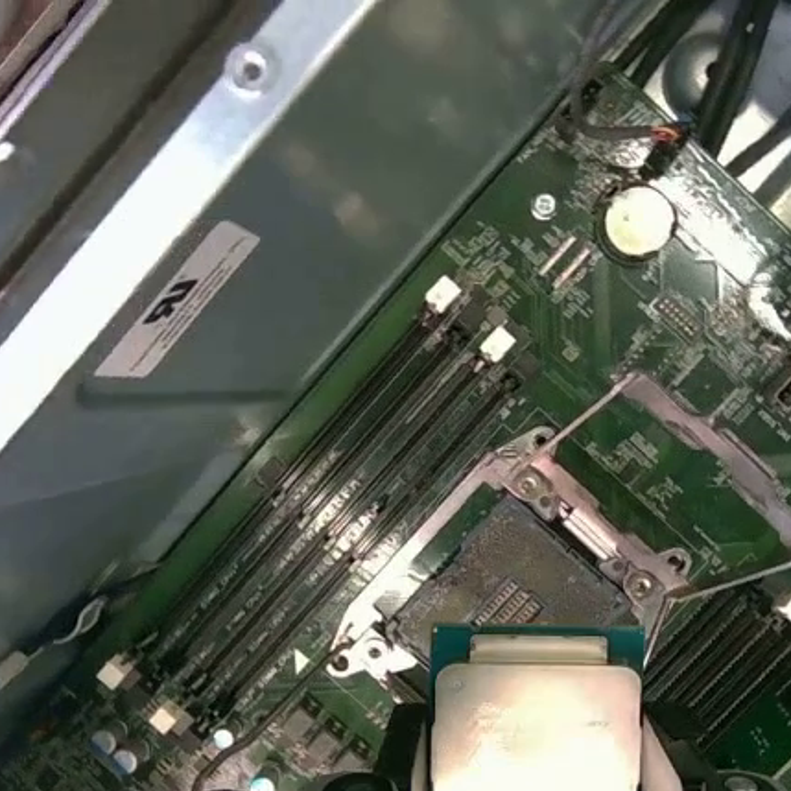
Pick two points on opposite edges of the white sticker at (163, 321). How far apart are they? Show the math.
Physical span ≈ 3.0 cm
Endpoints: (118, 376), (241, 229)
Span in pixels = sqrt((241 - 118)^2 + (376 - 229)^2) = 192 px
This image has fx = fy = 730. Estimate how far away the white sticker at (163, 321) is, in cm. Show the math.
Distance from the camera = focal length * physical span / span in pixels = 730 * 3.0 / 192 = 11.4 cm
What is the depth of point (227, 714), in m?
0.232
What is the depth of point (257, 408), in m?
0.197
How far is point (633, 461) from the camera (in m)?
0.225
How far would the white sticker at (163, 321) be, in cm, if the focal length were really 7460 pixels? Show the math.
Distance from the camera = focal length * physical span / span in pixels = 7460 * 3.0 / 192 = 116.6 cm
